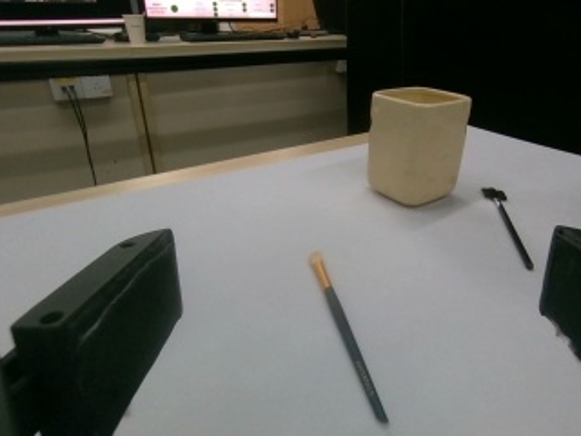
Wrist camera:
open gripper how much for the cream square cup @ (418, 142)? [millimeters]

97 mm

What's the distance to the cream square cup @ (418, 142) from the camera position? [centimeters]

38.8 cm

